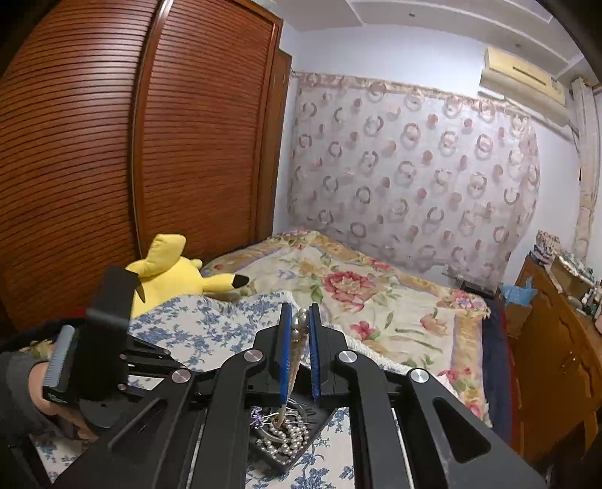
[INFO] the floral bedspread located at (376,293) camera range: 1.05 metres.
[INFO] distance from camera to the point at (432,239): 1.72 metres.
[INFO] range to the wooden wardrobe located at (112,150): 0.56 metres.
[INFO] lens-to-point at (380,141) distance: 1.69 metres.
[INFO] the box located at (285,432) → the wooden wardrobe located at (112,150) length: 0.94 metres.
